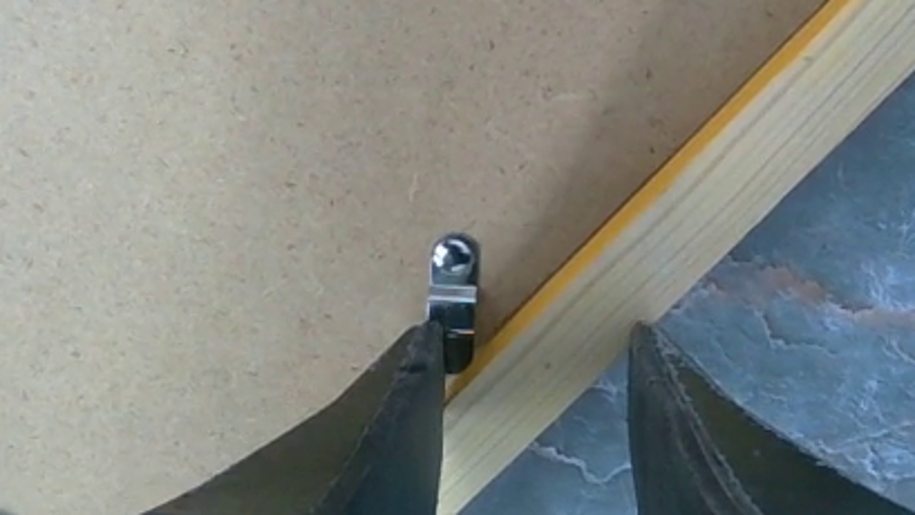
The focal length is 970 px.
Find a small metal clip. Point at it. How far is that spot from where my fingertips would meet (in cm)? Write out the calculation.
Where the fingertips would meet: at (535, 343), depth ≈ 14.9 cm
Small metal clip: at (459, 251), depth ≈ 15.8 cm
Ahead = object depth − fingertip depth = 15.8 − 14.9 = 0.9 cm
Right of the fingertips ≈ -1.3 cm
Down from the fingertips ≈ -1.4 cm
Distance = √(ahead² + right² + down²) = √(0.9² + (-1.3)² + (-1.4)²) = 2.1 cm
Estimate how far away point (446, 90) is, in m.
0.147
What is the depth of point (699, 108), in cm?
15.5
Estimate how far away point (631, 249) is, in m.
0.157
